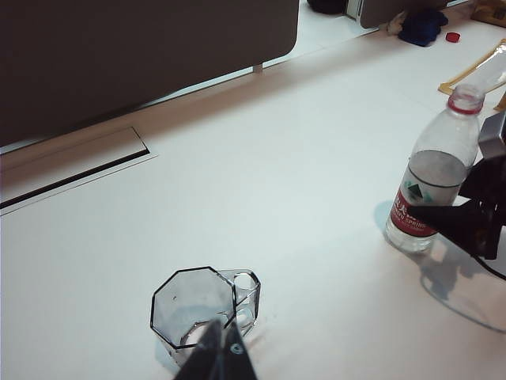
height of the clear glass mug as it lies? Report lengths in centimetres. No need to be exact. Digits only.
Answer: 10
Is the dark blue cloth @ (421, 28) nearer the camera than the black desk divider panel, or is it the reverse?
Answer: black desk divider panel
